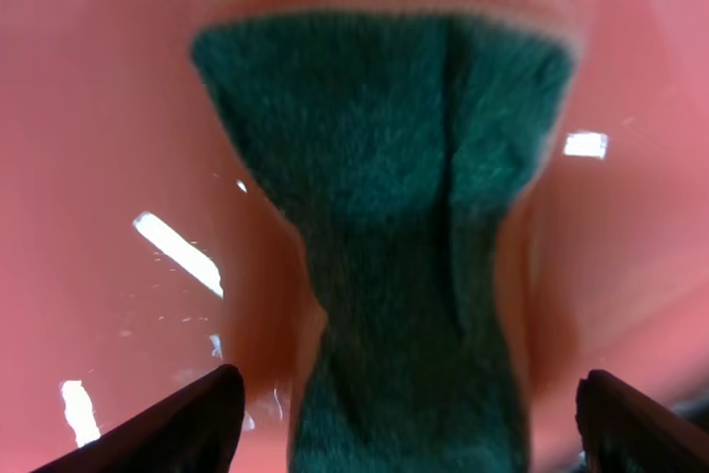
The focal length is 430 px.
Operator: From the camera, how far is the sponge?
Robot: 6.5 cm
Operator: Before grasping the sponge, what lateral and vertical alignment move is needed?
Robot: left 0.3 cm / up 6.1 cm
